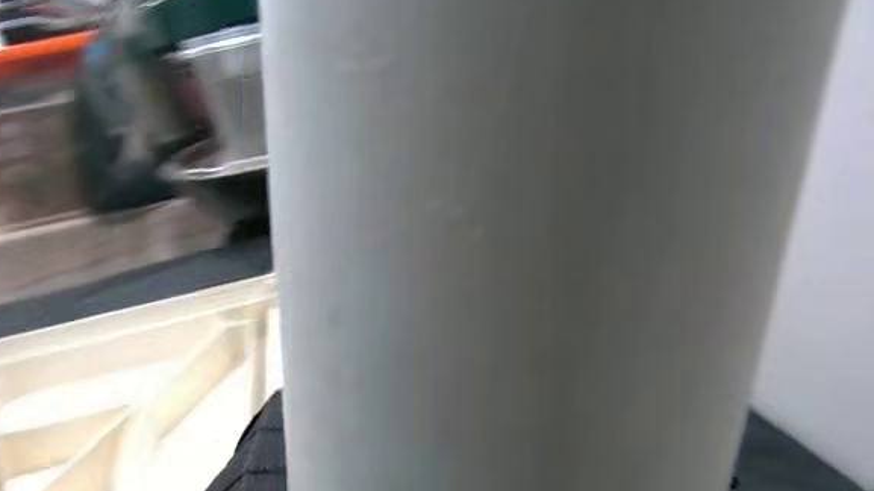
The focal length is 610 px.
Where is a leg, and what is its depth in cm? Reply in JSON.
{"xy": [541, 305], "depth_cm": 4.4}
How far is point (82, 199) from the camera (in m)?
0.943
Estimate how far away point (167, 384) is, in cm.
39.8
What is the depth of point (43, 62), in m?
0.884
